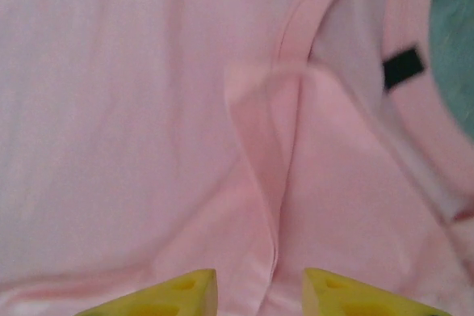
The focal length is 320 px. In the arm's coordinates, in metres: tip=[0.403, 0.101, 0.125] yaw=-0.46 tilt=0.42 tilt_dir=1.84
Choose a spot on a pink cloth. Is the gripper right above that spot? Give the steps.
Pink cloth: at (142, 118)
Going straight down, the gripper lands at: (308, 197)
Error right in the picture ≈ -0.113 m
Error up in the picture ≈ 0.049 m
Picture right, in the arm's axes = (cos(yaw), sin(yaw)) = (cos(-0.46), sin(-0.46)) = (0.896, -0.444)
Picture up, in the arm's axes = (-sin(yaw), cos(yaw)) = (0.444, 0.896)
Move = error right × picture right + error up × picture up = -0.113 × (0.896, -0.444) + 0.049 × (0.444, 0.896) = (-0.079, 0.094) m
Goal = tip + move = (0.403, 0.101) + (-0.079, 0.094) = (0.324, 0.195) m
Distance to move = √((-0.079)² + 0.094²) = 0.123 m
Lined up (within 0.02 m)? 0.123 ≥ 0.02, so no
